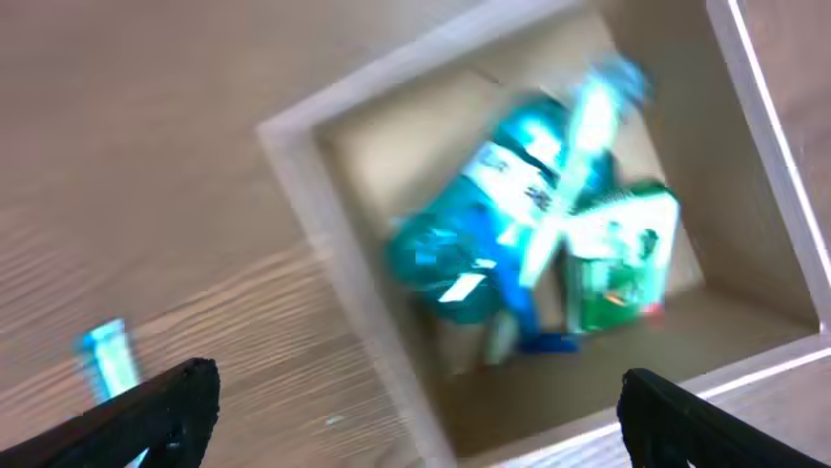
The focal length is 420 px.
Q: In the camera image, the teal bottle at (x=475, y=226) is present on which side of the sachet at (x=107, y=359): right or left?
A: right
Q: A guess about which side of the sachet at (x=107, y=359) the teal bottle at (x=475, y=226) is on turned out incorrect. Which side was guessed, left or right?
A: left
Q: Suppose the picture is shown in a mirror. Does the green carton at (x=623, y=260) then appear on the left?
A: yes
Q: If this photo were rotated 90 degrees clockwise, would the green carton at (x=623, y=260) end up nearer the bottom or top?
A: bottom
